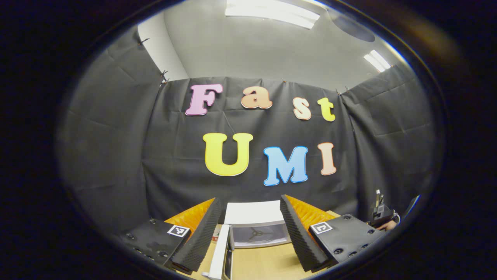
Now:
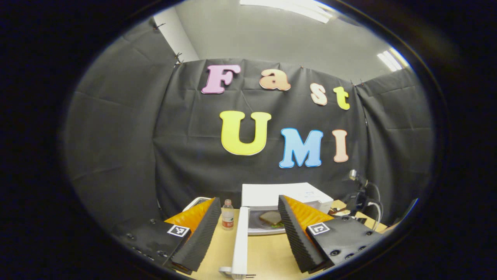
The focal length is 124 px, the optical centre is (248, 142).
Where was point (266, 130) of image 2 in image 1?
[248, 151]
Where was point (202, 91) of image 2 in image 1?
[186, 112]
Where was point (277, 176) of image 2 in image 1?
[263, 193]
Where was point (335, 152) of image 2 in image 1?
[321, 165]
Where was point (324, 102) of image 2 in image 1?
[308, 117]
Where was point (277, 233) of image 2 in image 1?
[264, 246]
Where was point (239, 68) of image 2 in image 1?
[221, 87]
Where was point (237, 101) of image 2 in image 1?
[220, 122]
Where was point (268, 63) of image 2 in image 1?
[250, 80]
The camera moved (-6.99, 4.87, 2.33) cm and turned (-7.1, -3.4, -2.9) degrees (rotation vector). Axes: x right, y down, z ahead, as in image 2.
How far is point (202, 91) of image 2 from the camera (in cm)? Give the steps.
In image 1: (186, 112)
Lens distortion: too large to triangulate
Estimated depth ~ 82.2 cm
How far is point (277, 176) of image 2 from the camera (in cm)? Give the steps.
In image 1: (263, 193)
Lens distortion: too large to triangulate
Estimated depth ~ 80.1 cm
